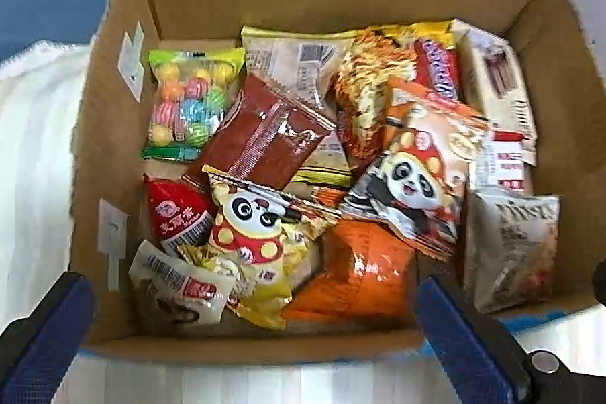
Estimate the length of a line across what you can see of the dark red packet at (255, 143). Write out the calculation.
True size ~ 5.5 cm
Edges: (222, 123), (298, 169)
Size in pixels = sqrt((298 - 222)**2 + (169 - 123)**2) = 89 px
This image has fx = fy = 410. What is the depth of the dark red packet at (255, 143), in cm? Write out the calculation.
Distance = focal length * true size / size in pixels = 410 * 5.5 / 89 = 25.3 cm
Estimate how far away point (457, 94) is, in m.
0.269
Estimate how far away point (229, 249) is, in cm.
22.6
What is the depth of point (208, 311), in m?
0.223
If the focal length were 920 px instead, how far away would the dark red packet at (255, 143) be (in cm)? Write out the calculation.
Distance = focal length * true size / size in pixels = 920 * 5.5 / 89 = 56.9 cm
